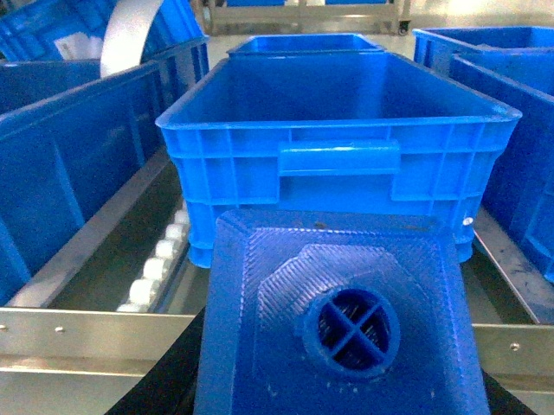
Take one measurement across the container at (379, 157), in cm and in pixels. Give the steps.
Actual span ≈ 29.3 cm
Opposite edges: (175, 162), (499, 155)
Span in pixels = √((499 − 175)² + (162 − 155)²) = 324 px
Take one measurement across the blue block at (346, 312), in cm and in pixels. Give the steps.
Actual span ≈ 4.8 cm
Opposite edges: (206, 312), (467, 312)
Span in pixels = 467 − 206 = 261 px
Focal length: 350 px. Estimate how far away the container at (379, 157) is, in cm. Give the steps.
Distance = focal length × actual span / span in pixels = 350 × 29.3 / 324 = 31.7 cm
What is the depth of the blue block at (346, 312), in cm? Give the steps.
Distance = focal length × actual span / span in pixels = 350 × 4.8 / 261 = 6.4 cm
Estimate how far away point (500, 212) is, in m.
0.415
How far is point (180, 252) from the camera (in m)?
0.434
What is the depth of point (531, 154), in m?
0.358
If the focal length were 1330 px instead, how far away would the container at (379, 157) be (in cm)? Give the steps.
Distance = focal length × actual span / span in pixels = 1330 × 29.3 / 324 = 120.3 cm
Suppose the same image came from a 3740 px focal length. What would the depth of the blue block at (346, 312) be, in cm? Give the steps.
Distance = focal length × actual span / span in pixels = 3740 × 4.8 / 261 = 68.8 cm
